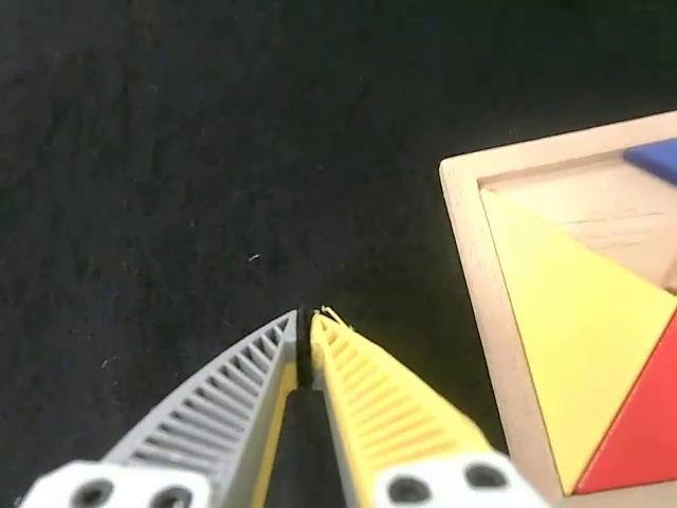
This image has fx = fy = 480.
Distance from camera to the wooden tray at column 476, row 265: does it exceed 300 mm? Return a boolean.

false

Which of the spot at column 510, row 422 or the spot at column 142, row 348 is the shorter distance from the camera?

the spot at column 510, row 422

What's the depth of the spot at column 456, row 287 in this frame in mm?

159 mm

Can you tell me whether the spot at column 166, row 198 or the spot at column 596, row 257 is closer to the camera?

the spot at column 596, row 257

